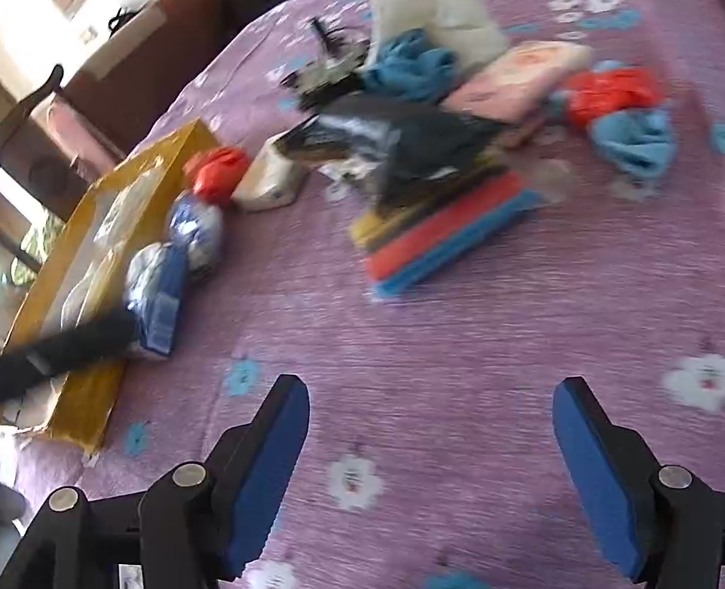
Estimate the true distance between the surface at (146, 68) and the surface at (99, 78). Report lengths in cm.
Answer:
~20.6 centimeters
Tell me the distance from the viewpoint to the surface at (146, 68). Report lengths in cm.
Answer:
~140.8 centimeters
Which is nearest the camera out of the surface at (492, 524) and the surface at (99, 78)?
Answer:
The surface at (492, 524)
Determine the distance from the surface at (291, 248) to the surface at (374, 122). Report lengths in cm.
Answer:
~10.1 centimeters
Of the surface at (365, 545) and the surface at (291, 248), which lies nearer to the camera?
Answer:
The surface at (365, 545)
